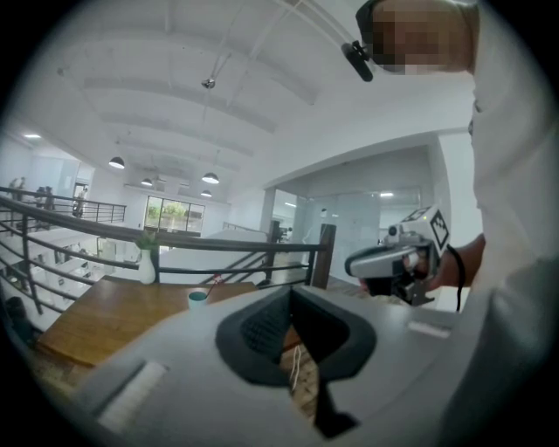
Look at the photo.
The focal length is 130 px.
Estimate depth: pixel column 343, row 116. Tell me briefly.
1.56 m, roughly.
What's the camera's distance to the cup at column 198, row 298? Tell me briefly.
Looks like 0.55 m.
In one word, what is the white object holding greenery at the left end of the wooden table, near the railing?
Vase
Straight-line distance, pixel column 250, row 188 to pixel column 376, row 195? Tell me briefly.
I get 3.75 m.
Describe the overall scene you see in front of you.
I'm in a bright, white-walled indoor space with a high ceiling, hanging lamps and dark railings overlooking a lower area. A wooden table ahead holds a few small items, and my dark gripper jaws are in the foreground. On the right, a person in light clothing is holding up a similar-looking device.
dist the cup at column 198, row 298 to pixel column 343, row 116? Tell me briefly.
Looks like 2.56 m.
